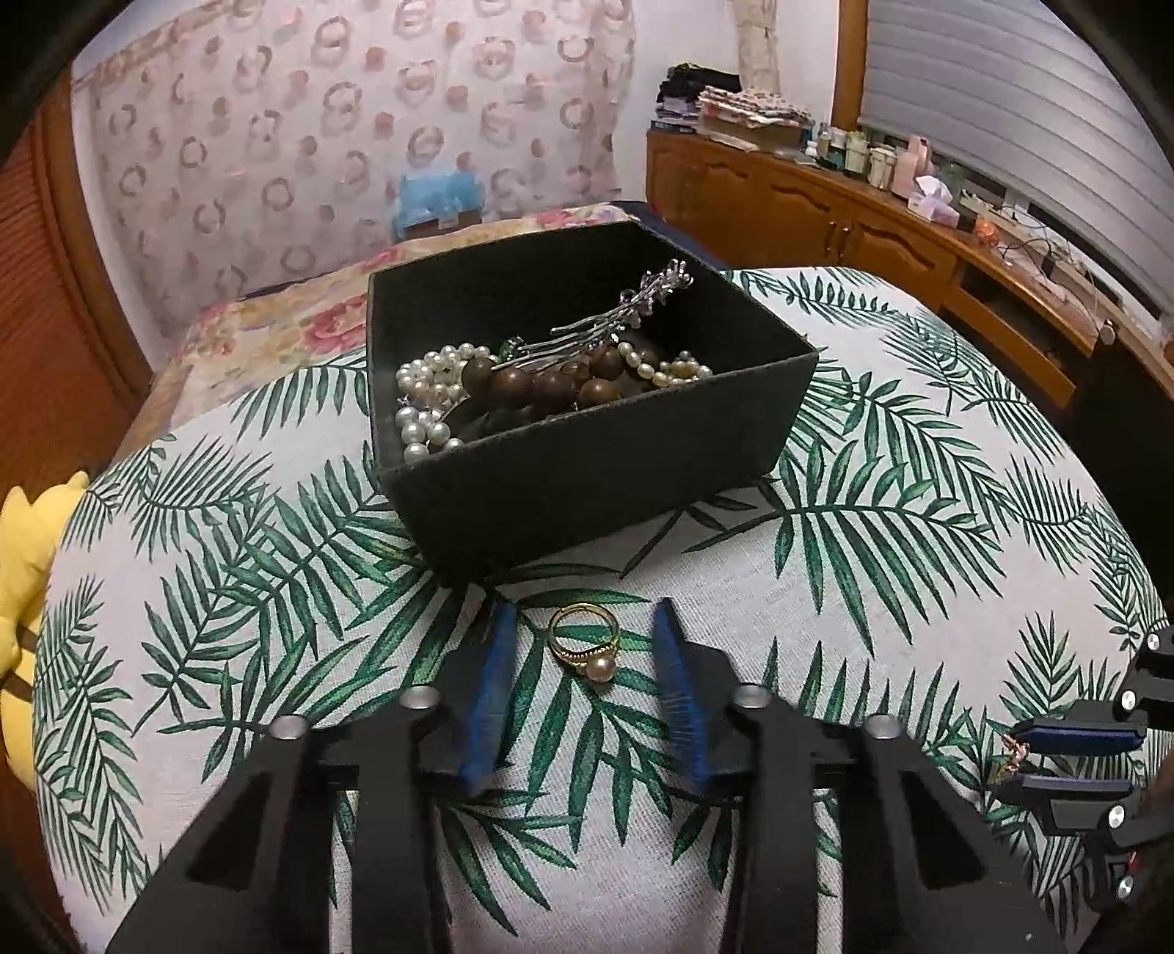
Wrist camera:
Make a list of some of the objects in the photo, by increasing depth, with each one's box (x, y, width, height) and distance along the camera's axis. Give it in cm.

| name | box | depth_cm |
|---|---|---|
| black box | [368, 222, 449, 359] | 11.1 |
| gold pearl ring | [547, 602, 73, 81] | 11.9 |
| white pearl necklace | [395, 343, 102, 121] | 16.5 |
| white pearl necklace | [617, 341, 96, 47] | 17.5 |
| wooden cabinet | [838, 209, 120, 102] | 92.8 |
| wooden cabinet | [743, 169, 110, 98] | 116.2 |
| wooden cabinet | [679, 150, 75, 112] | 139.3 |
| wooden cabinet | [646, 136, 50, 87] | 158.4 |

